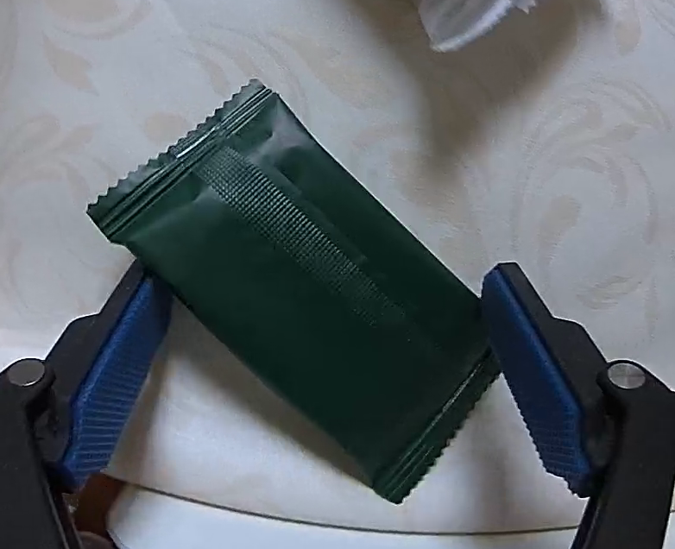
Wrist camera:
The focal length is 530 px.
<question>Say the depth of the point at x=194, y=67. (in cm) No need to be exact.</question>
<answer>12 centimeters</answer>
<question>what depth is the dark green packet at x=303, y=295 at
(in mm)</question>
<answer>116 millimeters</answer>
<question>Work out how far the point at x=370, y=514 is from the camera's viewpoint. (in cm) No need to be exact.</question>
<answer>13 centimeters</answer>
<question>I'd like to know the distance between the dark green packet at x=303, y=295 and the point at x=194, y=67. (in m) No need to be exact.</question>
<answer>0.06 meters</answer>
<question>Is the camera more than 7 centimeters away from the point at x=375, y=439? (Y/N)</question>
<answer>Y</answer>
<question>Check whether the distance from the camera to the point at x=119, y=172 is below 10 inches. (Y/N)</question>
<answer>Y</answer>
